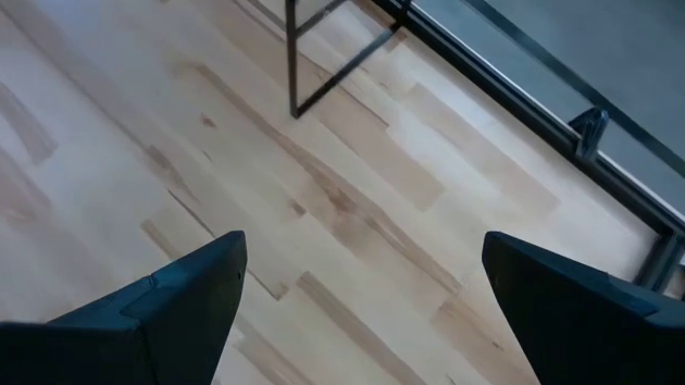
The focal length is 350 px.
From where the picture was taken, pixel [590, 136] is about 42.2 cm away.
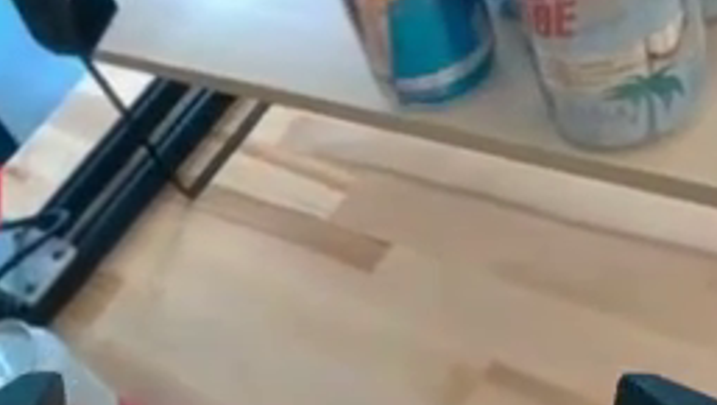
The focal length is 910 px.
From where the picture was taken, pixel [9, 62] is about 260.8 cm away.
